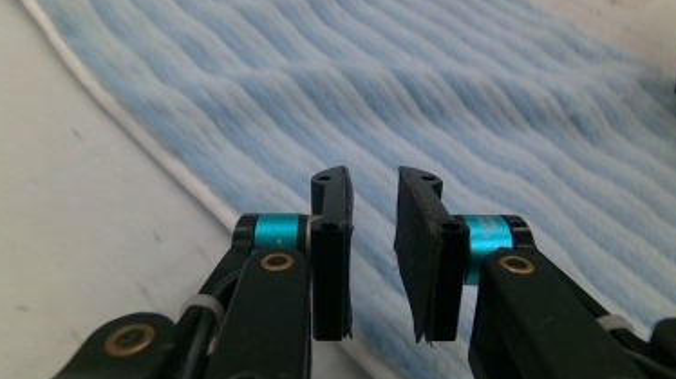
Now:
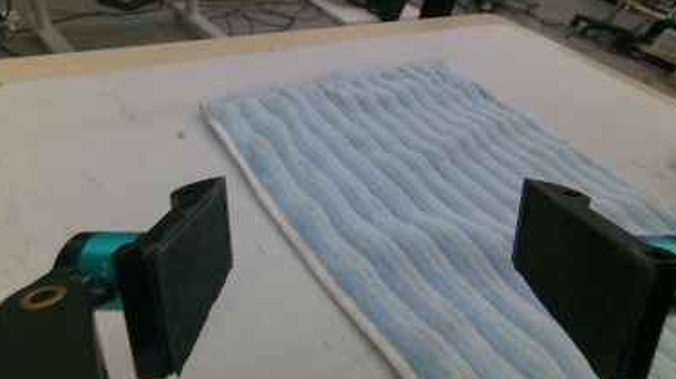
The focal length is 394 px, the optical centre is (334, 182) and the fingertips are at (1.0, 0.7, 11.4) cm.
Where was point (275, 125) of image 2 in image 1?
out of view
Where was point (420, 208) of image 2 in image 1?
[287, 58]
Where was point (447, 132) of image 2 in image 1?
out of view
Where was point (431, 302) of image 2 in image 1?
[285, 155]
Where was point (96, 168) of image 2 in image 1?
out of view
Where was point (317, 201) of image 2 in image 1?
[145, 59]
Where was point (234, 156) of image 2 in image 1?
[32, 13]
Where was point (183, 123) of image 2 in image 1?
out of view
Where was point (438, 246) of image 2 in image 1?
[303, 89]
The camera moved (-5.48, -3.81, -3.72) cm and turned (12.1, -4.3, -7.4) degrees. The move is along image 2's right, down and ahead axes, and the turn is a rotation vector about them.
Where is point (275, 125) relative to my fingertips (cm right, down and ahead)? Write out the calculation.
In image 1: out of view, so can't triangulate
Depth by eye ≈ 27.4 cm
Right of the camera = (x - centre x) · depth / focal length = (275 - 334) · 27.4 / 394 = -4.1 cm
Down from the camera = (y - centre y) · depth / focal length = (125 - 182) · 27.4 / 394 = -4.0 cm
Offset = (right, down, depth) - fingertips = (-4.1, -4.0, 27.4) - (1.0, 0.7, 11.4) = (-5.1, -4.7, 16.0) cm
Between the fingers? no
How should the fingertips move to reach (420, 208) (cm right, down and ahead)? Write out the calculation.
In image 1: (287, 58)
Lens distortion: small
With the camera's turn undone = (287, 58) rotated by (-12.1, 4.3, 7.4) degrees = (329, 142)
Disparity in x = 329 - 420 = -91 px
Pixels from centre = 329 - 334 = -5 px
Depth = (focal length · move right - pixels from centre · move ahead) / disparity = (394 · (-5.48) - (-5) · (-3.72)) / (-91) = (-2159.12 - 18.6) / (-91) = -2177.72 / (-91) = 23.9 cm
Right of the camera = (x - centre x) · depth / focal length = (420 - 334) · 23.9 / 394 = 5.2 cm
Down from the camera = (y - centre y) · depth / focal length = (208 - 182) · 23.9 / 394 = 1.6 cm
Offset = (right, down, depth) - fingertips = (5.2, 1.6, 23.9) - (1.0, 0.7, 11.4) = (4.2, 0.9, 12.5) cm
Between the fingers? no
